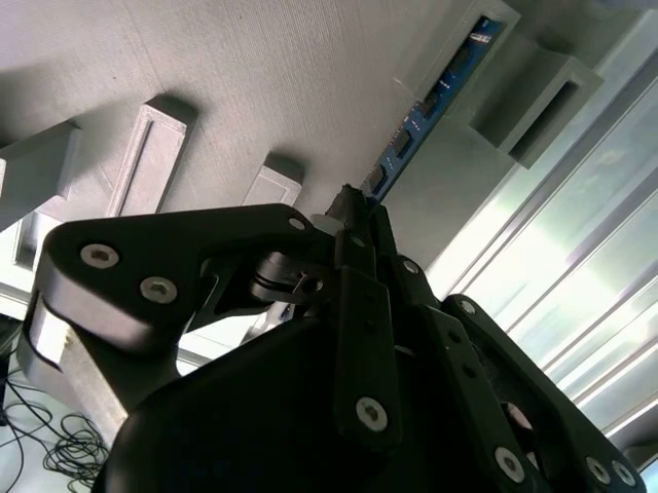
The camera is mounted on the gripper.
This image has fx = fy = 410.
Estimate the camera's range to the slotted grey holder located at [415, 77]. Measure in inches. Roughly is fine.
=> 5 in, roughly.
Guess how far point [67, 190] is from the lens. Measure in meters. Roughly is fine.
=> Roughly 0.17 m.
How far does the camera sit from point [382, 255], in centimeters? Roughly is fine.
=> About 13 cm.
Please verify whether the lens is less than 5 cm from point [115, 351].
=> no
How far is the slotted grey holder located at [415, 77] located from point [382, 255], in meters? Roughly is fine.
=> Straight line: 0.06 m.
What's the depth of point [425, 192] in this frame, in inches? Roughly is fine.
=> 7 in.
